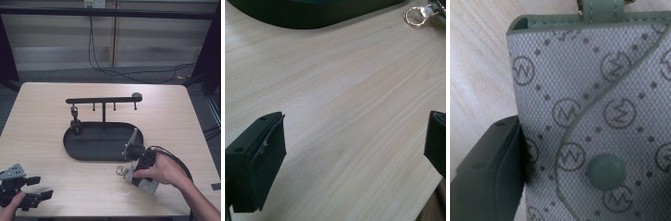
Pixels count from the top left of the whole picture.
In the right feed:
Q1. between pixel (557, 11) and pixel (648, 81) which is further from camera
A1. pixel (557, 11)

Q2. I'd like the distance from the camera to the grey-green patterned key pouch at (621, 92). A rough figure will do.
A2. approx. 7 centimeters

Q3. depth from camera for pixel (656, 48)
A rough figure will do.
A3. approx. 7 centimeters

